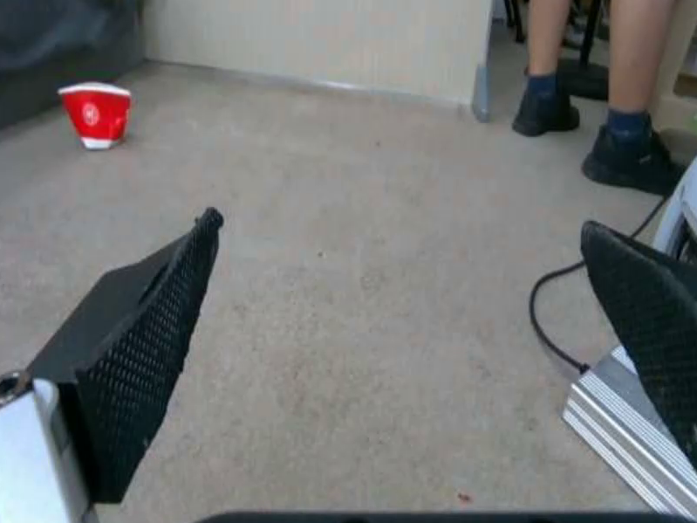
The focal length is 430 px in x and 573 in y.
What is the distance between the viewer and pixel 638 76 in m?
0.953

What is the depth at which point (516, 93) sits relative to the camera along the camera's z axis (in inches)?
60.26

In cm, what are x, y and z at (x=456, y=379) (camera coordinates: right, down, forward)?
(14.3, 11.5, 55.6)

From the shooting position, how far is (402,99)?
140.9cm

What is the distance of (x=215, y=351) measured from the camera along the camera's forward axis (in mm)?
582

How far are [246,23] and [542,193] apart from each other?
105.1 centimetres

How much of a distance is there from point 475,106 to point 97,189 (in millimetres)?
1054

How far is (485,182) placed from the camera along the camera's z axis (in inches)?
38.83

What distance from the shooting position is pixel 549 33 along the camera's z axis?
117.9 cm

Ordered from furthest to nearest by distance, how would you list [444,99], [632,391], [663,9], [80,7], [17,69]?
[444,99] → [80,7] → [17,69] → [663,9] → [632,391]

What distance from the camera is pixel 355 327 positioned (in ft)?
2.041

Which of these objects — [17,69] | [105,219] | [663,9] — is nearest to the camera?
[105,219]

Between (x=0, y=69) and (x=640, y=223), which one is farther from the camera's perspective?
(x=0, y=69)

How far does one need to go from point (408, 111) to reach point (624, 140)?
1.969 ft

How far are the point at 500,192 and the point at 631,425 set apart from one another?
57.9cm

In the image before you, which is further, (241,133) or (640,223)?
(241,133)

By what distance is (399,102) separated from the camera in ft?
4.516

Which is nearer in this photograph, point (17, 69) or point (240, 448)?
point (240, 448)

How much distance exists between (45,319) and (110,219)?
226mm

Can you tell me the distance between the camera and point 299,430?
497mm

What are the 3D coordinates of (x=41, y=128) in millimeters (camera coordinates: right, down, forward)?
(-762, -249, 1086)

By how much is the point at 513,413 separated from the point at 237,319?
38.6 centimetres

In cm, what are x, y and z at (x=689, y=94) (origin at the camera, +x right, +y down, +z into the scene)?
(102.1, -37.4, 119.7)
